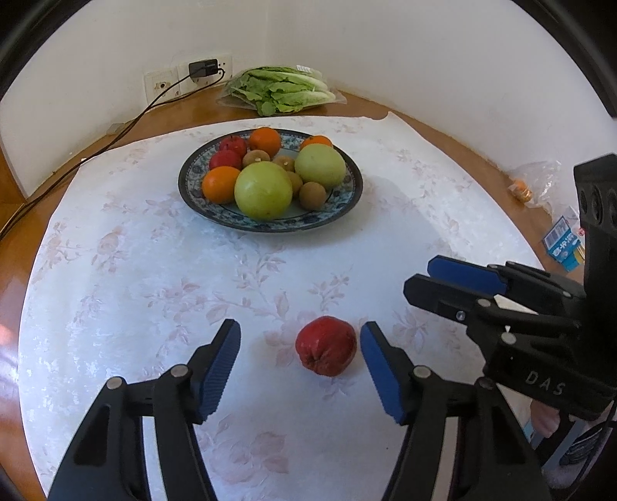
<question>What's the minimum gripper opening that fits around the red fruit @ x=326, y=351 (m)?</question>
<answer>0.032 m</answer>
<question>What's the z-distance of the blue patterned plate @ x=343, y=208 from the camera (m)?</question>
<answer>0.191 m</answer>
<question>How far apart, point to point, are the white floral tablecloth @ x=154, y=278 and the red fruit @ x=326, y=351 (m)?</question>
<answer>0.130 m</answer>
